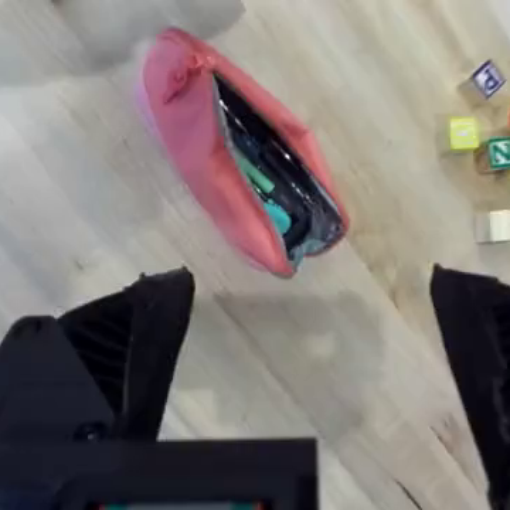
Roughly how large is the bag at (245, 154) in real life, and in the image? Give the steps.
Actual size ≈ 22.3 cm
Edge pixels: (157, 36), (319, 253)
Size in the image = √((319 - 157)² + (253 - 36)²) = 271 px
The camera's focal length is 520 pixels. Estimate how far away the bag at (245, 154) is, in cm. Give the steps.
Distance from the camera = focal length · actual size / size in the image = 520 · 22.3 / 271 = 42.8 cm
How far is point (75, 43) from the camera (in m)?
0.461
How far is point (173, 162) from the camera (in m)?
0.436
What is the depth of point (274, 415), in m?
0.492
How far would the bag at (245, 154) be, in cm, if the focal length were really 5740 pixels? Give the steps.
Distance from the camera = focal length · actual size / size in the image = 5740 · 22.3 / 271 = 472.3 cm
